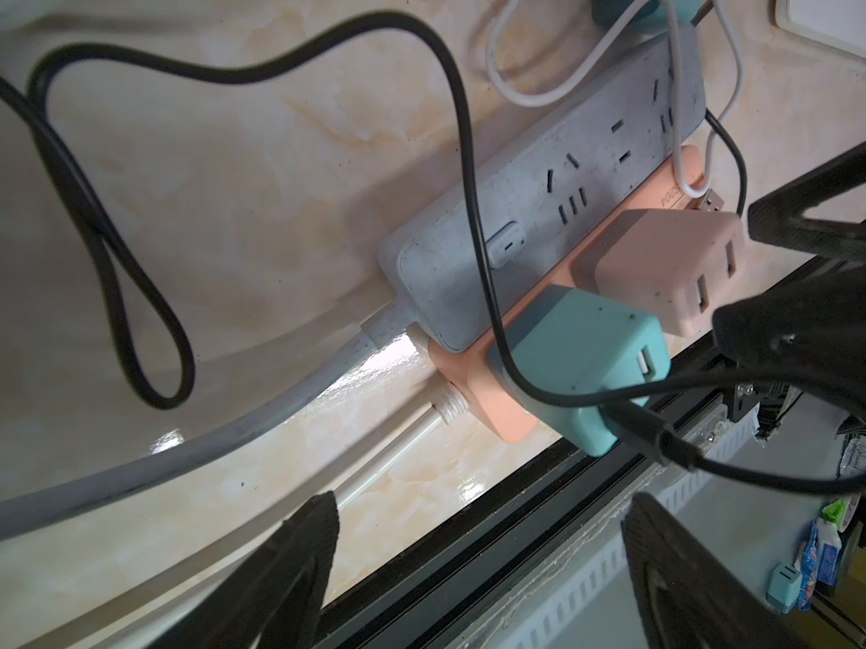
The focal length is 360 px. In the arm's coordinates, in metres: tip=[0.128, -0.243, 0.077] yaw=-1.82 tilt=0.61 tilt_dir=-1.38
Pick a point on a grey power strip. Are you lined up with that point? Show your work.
Grey power strip: at (571, 167)
Going straight down, the gripper lands at: (388, 413)
Offset right in the picture ~ 0.068 m
Offset up in the picture ~ 0.091 m
Picture right, in the arm's axes = (cos(yaw), sin(yaw)) = (cos(-1.82), sin(-1.82)) = (-0.247, -0.969)
Picture up, in the arm's axes = (-sin(yaw), cos(yaw)) = (0.969, -0.247)
Move = offset right * picture right + offset up * picture up = 0.068 * (-0.247, -0.969) + 0.091 * (0.969, -0.247) = (0.071, -0.088) m
Goal = tip + move = (0.128, -0.243) + (0.071, -0.088) = (0.199, -0.331) m
Distance to move = sqrt(0.071**2 + (-0.088)**2) = 0.113 m
Lined up (within 0.02 m)? 0.113 >= 0.02, so no
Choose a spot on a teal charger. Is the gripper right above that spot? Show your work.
Teal charger: at (585, 343)
Going straight down, the gripper lands at: (388, 413)
Offset right in the picture ~ 0.041 m
Offset up in the picture ~ 0.037 m
Picture right, in the arm's axes = (cos(yaw), sin(yaw)) = (cos(-1.82), sin(-1.82)) = (-0.247, -0.969)
Picture up, in the arm's axes = (-sin(yaw), cos(yaw)) = (0.969, -0.247)
Move = offset right * picture right + offset up * picture up = 0.041 * (-0.247, -0.969) + 0.037 * (0.969, -0.247) = (0.026, -0.049) m
Goal = tip + move = (0.128, -0.243) + (0.026, -0.049) = (0.154, -0.292) m
Distance to move = sqrt(0.026**2 + (-0.049)**2) = 0.055 m
Lined up (within 0.02 m)? 0.055 >= 0.02, so no
